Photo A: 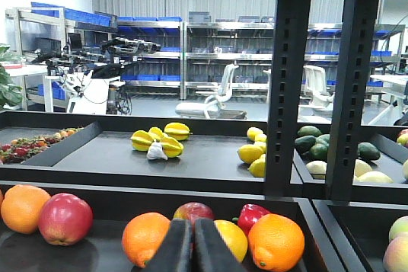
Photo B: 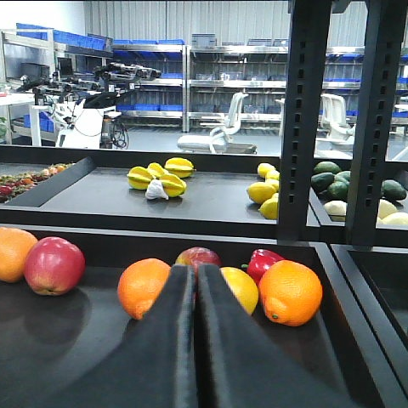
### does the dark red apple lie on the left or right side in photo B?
Left

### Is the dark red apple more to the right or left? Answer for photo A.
Left

